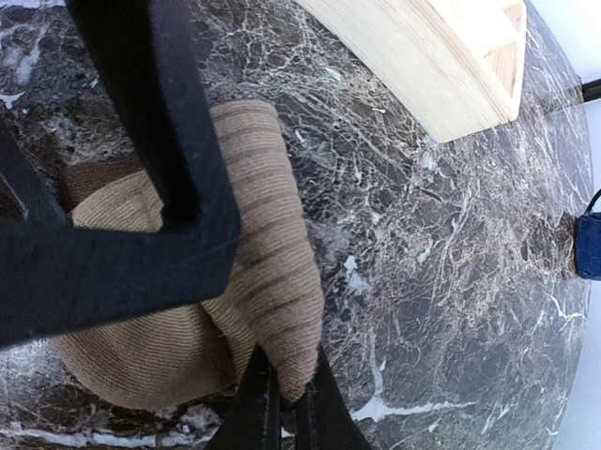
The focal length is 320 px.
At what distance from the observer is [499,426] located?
19.3 centimetres

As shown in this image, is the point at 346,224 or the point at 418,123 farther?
the point at 418,123

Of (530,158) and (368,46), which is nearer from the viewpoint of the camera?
(368,46)

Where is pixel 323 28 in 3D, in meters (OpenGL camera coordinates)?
(0.016, 0.099, -0.141)

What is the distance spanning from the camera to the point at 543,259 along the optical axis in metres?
0.231

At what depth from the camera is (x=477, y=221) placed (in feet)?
0.593

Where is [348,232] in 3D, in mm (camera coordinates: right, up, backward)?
(25, -3, -136)

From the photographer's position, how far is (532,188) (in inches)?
8.95

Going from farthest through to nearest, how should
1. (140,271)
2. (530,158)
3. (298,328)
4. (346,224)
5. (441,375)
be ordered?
1. (530,158)
2. (441,375)
3. (346,224)
4. (298,328)
5. (140,271)

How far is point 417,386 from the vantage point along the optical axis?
0.492 feet

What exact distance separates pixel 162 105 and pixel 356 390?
0.461ft

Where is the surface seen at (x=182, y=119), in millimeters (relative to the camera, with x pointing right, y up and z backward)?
(-14, 14, -39)

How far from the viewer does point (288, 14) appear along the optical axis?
13.2 cm

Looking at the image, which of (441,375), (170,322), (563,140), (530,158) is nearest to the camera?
(170,322)

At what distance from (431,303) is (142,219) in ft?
0.470

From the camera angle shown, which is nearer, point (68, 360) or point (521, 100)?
point (68, 360)

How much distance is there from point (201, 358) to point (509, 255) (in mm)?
216

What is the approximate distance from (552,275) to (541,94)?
20.7 centimetres

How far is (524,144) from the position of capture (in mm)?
228

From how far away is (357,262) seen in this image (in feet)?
0.451

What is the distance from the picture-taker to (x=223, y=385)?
0.343ft

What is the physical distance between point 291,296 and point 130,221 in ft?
0.188
